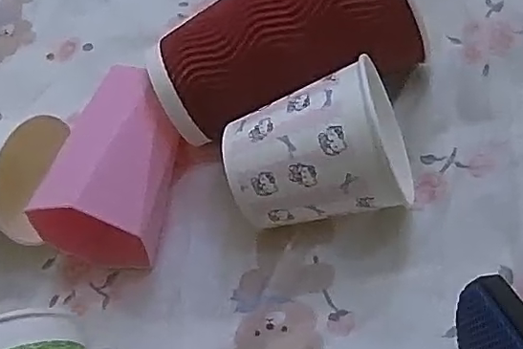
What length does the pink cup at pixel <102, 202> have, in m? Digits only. 0.088
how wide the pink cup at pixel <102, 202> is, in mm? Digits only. 57
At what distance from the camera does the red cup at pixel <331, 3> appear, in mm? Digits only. 260
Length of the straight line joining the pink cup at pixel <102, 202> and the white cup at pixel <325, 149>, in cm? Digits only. 10.3
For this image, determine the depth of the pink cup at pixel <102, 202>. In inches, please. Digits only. 10.3
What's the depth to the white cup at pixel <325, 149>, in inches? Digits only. 9.2
